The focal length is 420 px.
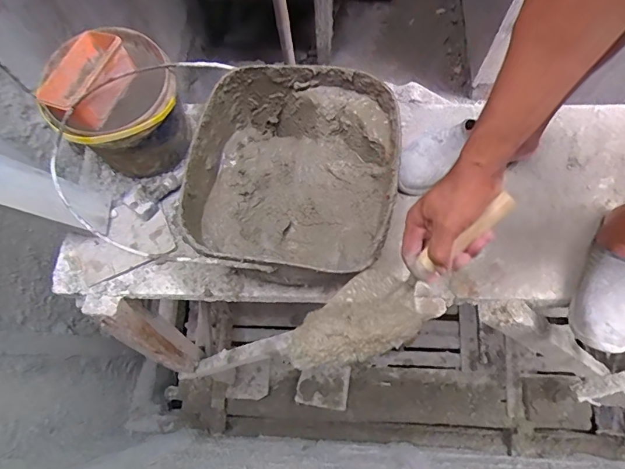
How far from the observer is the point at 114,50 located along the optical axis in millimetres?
637

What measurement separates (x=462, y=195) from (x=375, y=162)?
0.983 feet

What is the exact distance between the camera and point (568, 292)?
0.704 m

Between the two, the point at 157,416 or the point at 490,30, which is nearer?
the point at 157,416

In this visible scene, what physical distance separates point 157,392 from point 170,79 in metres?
1.863

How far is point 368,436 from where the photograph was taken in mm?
1908

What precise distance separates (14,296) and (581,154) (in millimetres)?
1522

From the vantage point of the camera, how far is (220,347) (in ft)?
6.425

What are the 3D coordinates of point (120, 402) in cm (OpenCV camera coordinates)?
(-84.4, 73.6, 185.4)

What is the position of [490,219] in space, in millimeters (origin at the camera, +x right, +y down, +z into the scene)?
(188, -16, 448)

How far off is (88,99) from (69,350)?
3.999 feet

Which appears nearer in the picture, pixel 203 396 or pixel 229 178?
pixel 229 178

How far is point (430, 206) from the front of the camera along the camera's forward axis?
426 mm

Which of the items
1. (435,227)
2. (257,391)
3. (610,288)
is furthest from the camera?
(257,391)

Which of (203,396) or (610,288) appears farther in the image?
(203,396)

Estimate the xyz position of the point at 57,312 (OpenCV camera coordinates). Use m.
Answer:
(-0.871, 0.266, 1.442)

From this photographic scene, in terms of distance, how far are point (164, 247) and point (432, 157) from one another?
507 mm

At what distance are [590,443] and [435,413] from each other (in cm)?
73.0

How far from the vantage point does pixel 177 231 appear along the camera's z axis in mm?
761

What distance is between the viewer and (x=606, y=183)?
78.6cm

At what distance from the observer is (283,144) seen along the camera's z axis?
0.762 meters

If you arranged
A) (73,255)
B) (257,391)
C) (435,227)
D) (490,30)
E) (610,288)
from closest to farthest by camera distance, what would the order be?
(435,227)
(610,288)
(73,255)
(257,391)
(490,30)

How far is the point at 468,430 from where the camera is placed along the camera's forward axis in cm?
200.7
